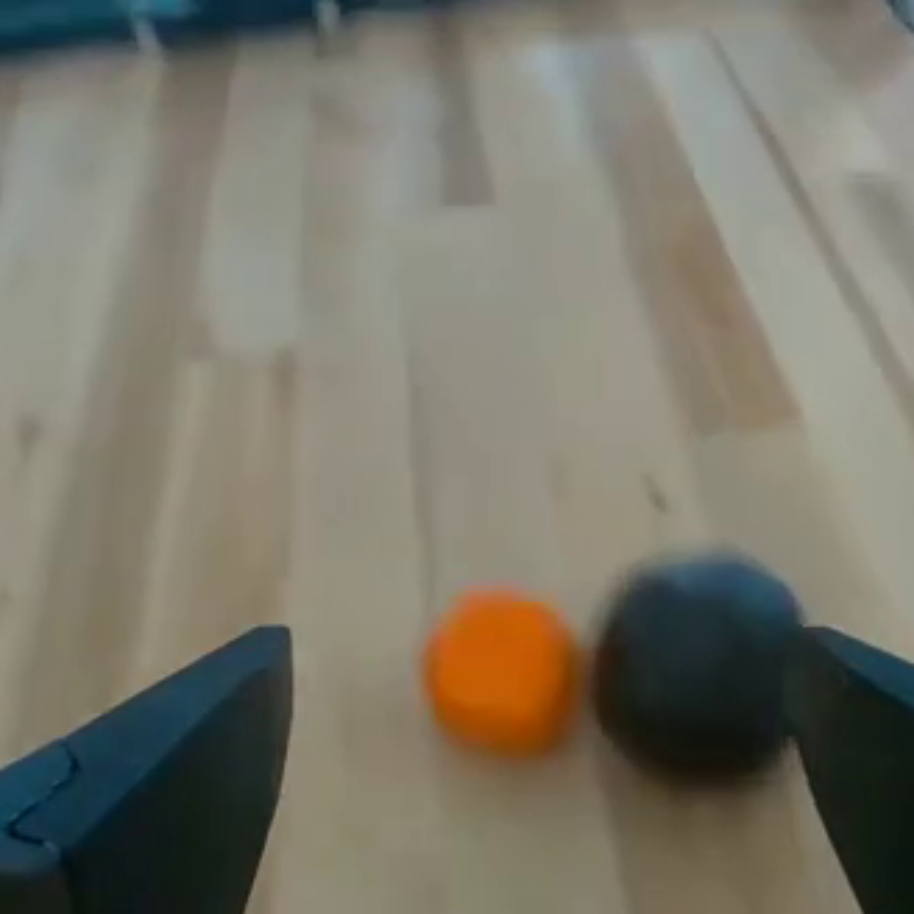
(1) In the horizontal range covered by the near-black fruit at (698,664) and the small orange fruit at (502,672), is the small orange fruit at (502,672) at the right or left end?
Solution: left
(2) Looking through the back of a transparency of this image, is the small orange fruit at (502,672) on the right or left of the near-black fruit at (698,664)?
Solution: right
